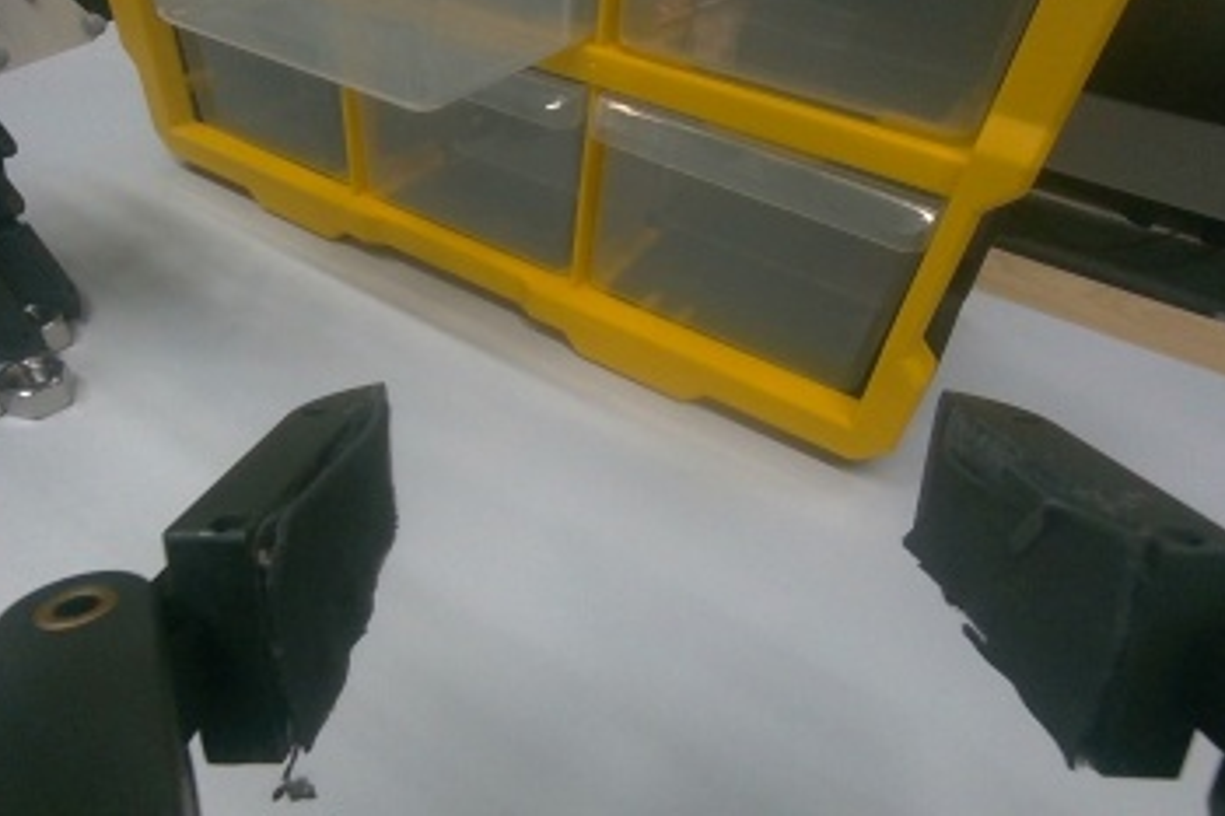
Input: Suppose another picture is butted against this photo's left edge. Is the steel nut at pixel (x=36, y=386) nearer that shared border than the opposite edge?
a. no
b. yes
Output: b.
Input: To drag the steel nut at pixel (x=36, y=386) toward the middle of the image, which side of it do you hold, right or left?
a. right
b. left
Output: a.
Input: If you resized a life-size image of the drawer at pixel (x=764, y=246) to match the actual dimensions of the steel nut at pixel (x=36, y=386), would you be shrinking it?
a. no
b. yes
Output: b.
